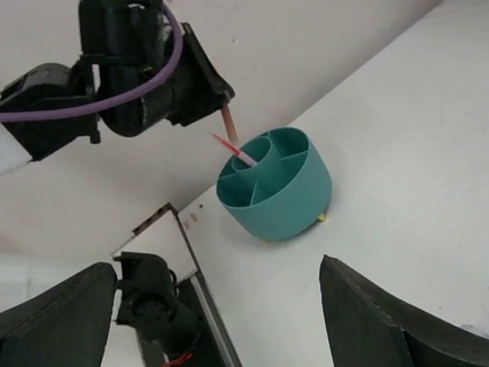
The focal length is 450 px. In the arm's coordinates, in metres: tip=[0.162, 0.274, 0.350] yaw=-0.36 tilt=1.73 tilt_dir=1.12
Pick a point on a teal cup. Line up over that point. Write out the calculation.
Teal cup: at (277, 197)
Spot straight below the gripper: below the image
Gap right in the image ~ -0.066 m
Gap up in the image ~ 0.328 m
Image right, in the arm's axes = (cos(yaw), sin(yaw)) = (cos(-0.36), sin(-0.36)) = (0.936, -0.352)
Image up, in the arm's axes = (-sin(yaw), cos(yaw)) = (0.352, 0.936)
Move = gap right * image right + gap up * image up = -0.066 * (0.936, -0.352) + 0.328 * (0.352, 0.936) = (0.054, 0.330) m
Goal = tip + move = (0.162, 0.274) + (0.054, 0.330) = (0.216, 0.604) m
Length of the move = sqrt(0.054**2 + 0.330**2) = 0.334 m
Lined up before the move (within 0.02 m)? 0.334 >= 0.02, so no
